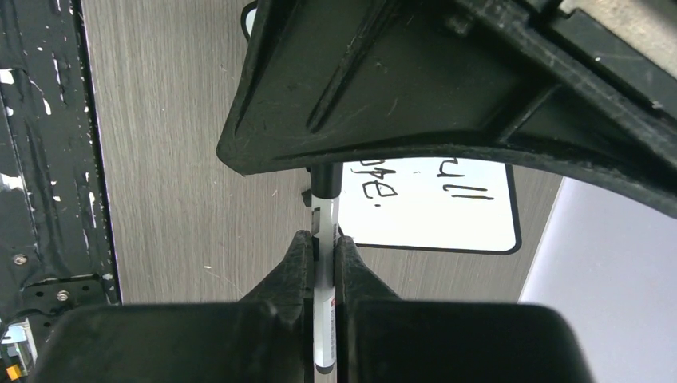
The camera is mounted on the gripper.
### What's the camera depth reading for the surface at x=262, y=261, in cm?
45.3 cm

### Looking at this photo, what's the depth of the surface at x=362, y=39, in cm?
8.1 cm

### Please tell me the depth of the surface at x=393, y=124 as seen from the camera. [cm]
9.1 cm

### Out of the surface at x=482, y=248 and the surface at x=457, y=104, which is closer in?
the surface at x=457, y=104

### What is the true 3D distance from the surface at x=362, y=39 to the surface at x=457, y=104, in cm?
2.7 cm

